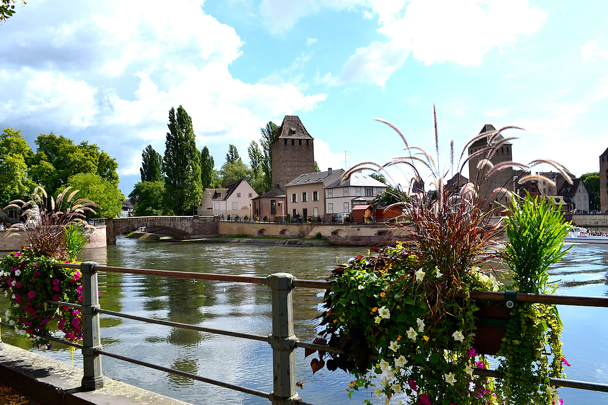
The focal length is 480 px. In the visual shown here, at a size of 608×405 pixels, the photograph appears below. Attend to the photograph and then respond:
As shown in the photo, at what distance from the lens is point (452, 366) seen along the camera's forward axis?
210 cm

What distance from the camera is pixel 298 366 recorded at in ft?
25.7

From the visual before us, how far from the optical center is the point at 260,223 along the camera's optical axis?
170ft

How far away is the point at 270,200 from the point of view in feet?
202

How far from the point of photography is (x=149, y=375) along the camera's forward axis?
7.50 m

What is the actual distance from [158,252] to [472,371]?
37.7 meters

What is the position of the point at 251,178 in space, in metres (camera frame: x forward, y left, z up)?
(75.88, 8.25, 3.71)

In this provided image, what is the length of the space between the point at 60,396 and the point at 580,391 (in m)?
6.95

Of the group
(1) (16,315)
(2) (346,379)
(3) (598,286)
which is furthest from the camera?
(3) (598,286)

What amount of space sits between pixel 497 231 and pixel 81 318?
3320 millimetres

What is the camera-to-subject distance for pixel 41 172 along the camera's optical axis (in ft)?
154

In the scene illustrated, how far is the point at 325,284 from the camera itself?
2312mm

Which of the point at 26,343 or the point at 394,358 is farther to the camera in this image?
the point at 26,343

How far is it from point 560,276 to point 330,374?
15.8 m

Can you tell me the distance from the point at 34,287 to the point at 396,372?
346cm

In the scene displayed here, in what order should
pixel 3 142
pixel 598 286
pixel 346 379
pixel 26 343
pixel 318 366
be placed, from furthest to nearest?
pixel 3 142 > pixel 598 286 > pixel 26 343 > pixel 346 379 > pixel 318 366

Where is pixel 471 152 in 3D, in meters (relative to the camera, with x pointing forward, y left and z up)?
(2.62, -0.91, 0.27)

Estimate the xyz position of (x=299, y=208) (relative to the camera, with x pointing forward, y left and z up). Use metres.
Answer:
(57.06, 0.57, -0.69)

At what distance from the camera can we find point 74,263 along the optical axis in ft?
14.3

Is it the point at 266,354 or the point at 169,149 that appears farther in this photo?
the point at 169,149

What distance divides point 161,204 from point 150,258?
3524cm

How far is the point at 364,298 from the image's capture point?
2.21 m

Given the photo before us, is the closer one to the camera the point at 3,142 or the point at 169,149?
the point at 3,142
